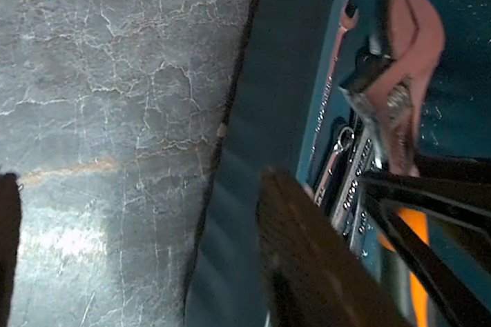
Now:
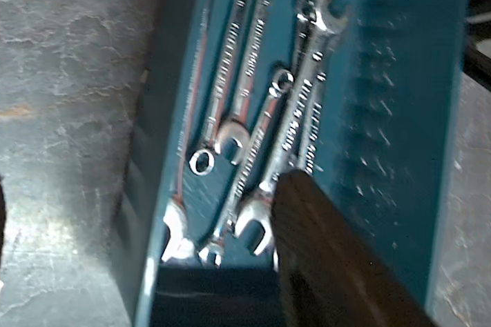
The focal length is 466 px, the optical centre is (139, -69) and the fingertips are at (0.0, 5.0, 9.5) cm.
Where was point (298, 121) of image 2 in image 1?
[358, 181]
